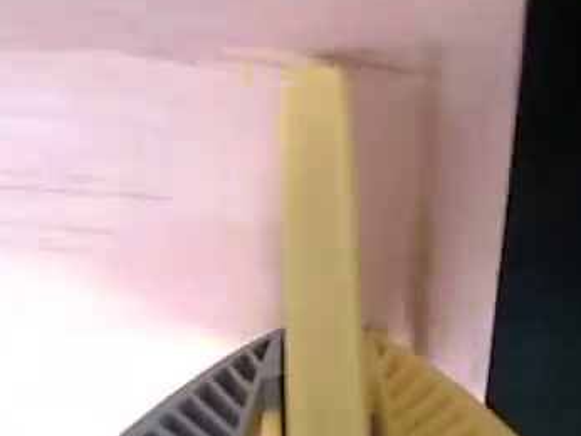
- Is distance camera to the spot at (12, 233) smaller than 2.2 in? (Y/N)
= N
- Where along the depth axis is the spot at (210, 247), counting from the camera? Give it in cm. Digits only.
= 12.7
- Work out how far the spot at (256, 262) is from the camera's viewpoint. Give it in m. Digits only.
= 0.127
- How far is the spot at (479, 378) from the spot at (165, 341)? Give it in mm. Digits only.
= 55
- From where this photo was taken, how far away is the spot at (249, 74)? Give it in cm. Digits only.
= 11.2
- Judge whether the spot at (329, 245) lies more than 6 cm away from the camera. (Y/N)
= Y
